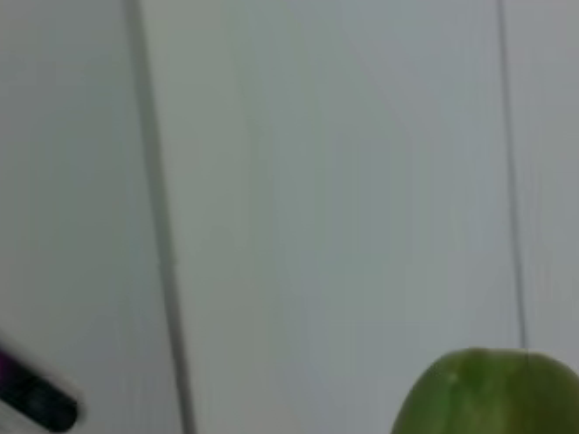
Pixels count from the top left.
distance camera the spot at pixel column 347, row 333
The range from the camera to the spot at pixel column 347, row 333 is 78cm.

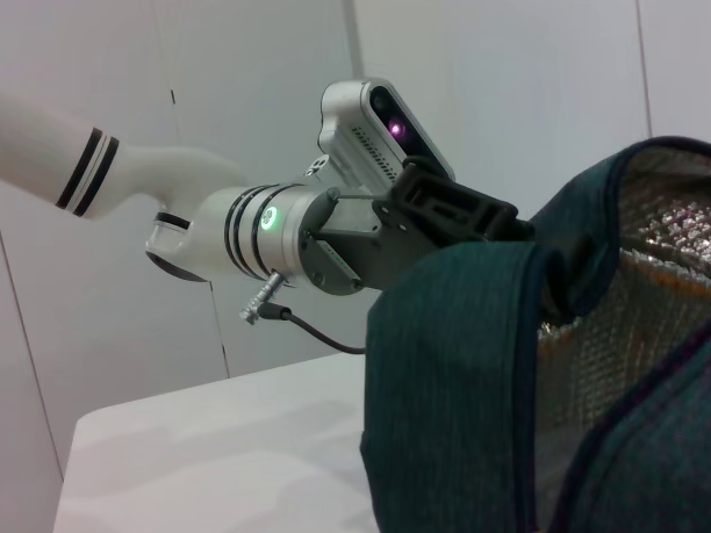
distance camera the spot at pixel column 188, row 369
The range from the camera to the spot at pixel column 188, row 369 is 148cm.

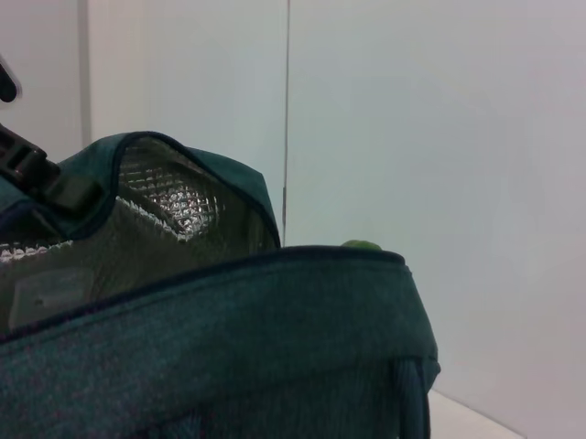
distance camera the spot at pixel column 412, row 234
The range from the camera to the spot at pixel column 412, row 234 is 47cm.

